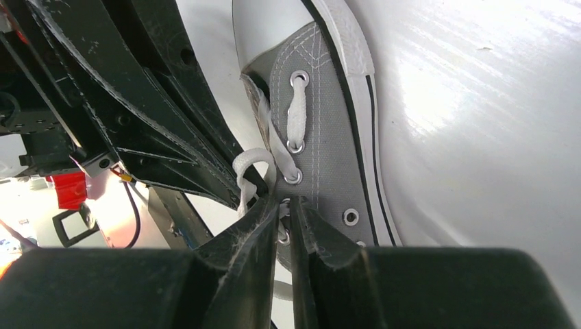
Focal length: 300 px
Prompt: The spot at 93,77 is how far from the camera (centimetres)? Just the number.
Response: 13.3

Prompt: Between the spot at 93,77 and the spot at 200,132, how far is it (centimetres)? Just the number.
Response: 5.3

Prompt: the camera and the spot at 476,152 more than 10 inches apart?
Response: no

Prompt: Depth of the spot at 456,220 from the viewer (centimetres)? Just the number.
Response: 15.5

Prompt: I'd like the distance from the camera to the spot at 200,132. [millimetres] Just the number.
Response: 142

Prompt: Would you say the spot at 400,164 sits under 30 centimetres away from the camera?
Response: yes

